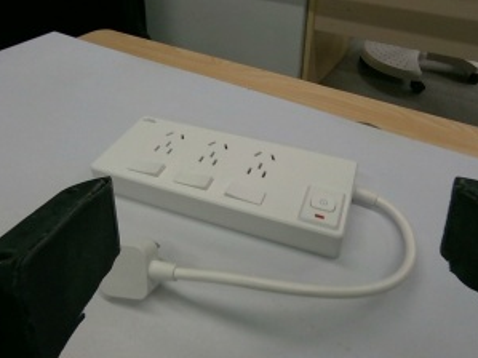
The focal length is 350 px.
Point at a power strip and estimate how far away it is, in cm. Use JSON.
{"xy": [267, 189], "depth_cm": 26.6}
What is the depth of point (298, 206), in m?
0.252
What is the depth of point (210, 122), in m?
0.382
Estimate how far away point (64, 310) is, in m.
0.069
